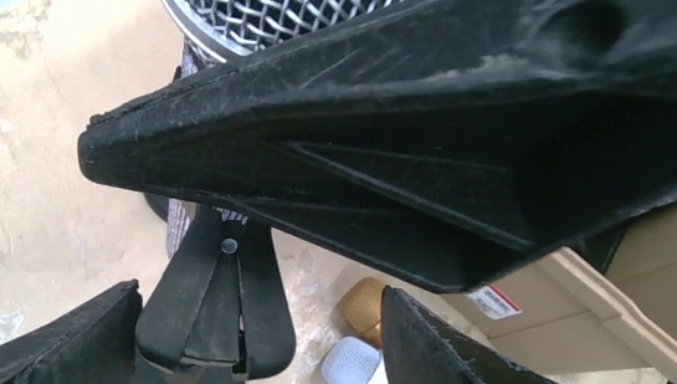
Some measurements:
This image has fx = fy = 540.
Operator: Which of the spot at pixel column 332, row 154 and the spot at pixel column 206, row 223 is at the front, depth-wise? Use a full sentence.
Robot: The spot at pixel column 332, row 154 and the spot at pixel column 206, row 223 differ in depth, and the closer of them is the spot at pixel column 332, row 154.
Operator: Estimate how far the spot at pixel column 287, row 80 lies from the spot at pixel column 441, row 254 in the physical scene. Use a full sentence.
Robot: The actual distance between the spot at pixel column 441, row 254 and the spot at pixel column 287, row 80 is close to 50 mm.
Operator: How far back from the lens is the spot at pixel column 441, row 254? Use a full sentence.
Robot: From the lens, the spot at pixel column 441, row 254 is about 105 mm away.
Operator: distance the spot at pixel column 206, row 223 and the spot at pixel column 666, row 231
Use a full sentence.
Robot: The spot at pixel column 666, row 231 lies at a distance from the spot at pixel column 206, row 223 of about 483 mm.
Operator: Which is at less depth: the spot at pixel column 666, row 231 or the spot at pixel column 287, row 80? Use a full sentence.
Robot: Looking at the spot at pixel column 666, row 231 and the spot at pixel column 287, row 80, what sits nearer the lens is the spot at pixel column 287, row 80.
